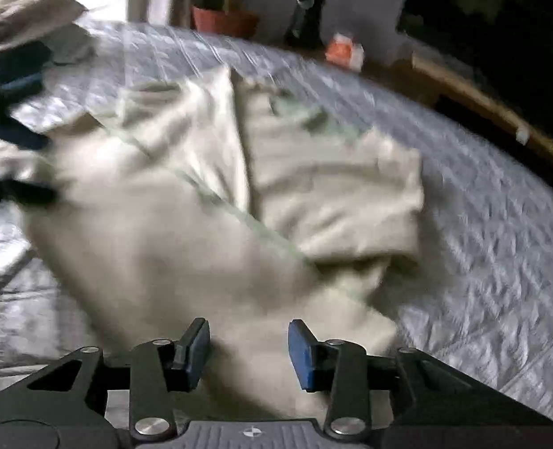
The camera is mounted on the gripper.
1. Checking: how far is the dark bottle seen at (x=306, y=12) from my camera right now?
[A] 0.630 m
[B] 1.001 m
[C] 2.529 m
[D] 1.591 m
B
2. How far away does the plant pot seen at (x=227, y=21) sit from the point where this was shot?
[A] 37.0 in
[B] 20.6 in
A
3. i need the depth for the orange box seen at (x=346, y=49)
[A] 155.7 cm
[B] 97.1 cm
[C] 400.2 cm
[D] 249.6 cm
B
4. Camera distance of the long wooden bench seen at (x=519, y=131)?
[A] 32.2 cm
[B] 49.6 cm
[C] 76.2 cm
C
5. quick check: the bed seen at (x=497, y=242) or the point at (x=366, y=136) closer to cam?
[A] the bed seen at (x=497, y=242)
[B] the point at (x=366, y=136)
A
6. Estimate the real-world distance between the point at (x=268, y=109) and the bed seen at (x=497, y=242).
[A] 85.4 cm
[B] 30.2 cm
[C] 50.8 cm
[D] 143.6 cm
B
